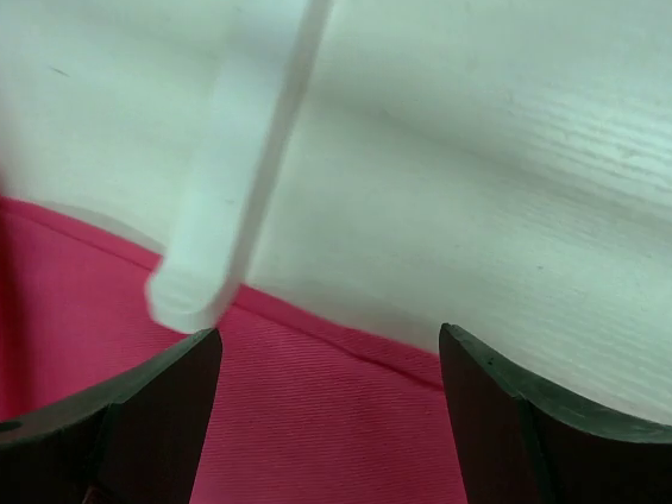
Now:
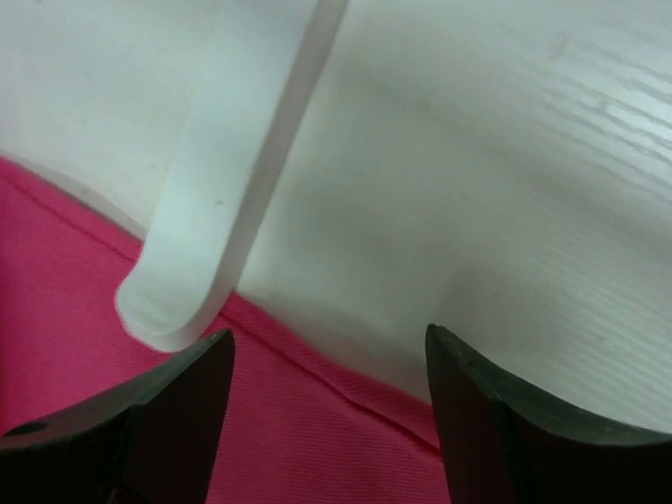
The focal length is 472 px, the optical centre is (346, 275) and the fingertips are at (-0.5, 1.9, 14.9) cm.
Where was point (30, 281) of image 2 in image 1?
[57, 301]
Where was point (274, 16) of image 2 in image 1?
[263, 57]
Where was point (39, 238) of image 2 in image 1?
[67, 262]
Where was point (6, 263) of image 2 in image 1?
[34, 290]
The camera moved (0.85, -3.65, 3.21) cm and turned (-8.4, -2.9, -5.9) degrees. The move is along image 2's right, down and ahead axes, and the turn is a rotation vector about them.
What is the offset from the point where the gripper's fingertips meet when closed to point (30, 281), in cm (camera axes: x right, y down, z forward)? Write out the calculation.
Same point in image 1: (57, 301)
Lens distortion: small
Without the rotation = (57, 301) rotated by (8.4, 2.9, 5.9) degrees = (89, 204)
Parallax in y = 204 − 281 = -77 px
Pixels from centre = 204 − 275 = -71 px
Depth = (focal length × move down − pixels from centre × move ahead) ÷ parallax = (472 × (-3.65) − (-71) × 3.21) ÷ (-77) = (-1722.8 − (-227.91)) ÷ (-77) = -1494.89 ÷ (-77) = 19.4 cm
Right of the camera ≈ -13.2 cm
Down from the camera ≈ 0.2 cm
Offset = (right, down, depth) − fingertips = (-13.2, 0.2, 19.4) − (-0.5, 1.9, 14.9) = (-12.7, -1.7, 4.5) cm
Between the fingers? no
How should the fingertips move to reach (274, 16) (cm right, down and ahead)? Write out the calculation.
Same point in image 1: (263, 57)
Lens distortion: small
Without the rotation = (263, 57) rotated by (8.4, 2.9, 5.9) degrees = (310, -39)
Parallax in y = -39 − 16 = -55 px
Pixels from centre = -39 − 275 = -314 px
Depth = (focal length × move down − pixels from centre × move ahead) ÷ parallax = (472 × (-3.65) − (-314) × 3.21) ÷ (-55) = (-1722.8 − (-1007.94)) ÷ (-55) = -714.86 ÷ (-55) = 13.0 cm
Right of the camera = (x − centre x) × depth ÷ focal length = (274 − 346) × 13.0 ÷ 472 = -2.0 cm
Down from the camera = (y − centre y) × depth ÷ focal length = (16 − 275) × 13.0 ÷ 472 = -7.1 cm
Offset = (right, down, depth) − fingertips = (-2.0, -7.1, 13.0) − (-0.5, 1.9, 14.9) = (-1.5, -9.0, -1.9) cm
Between the fingers? no
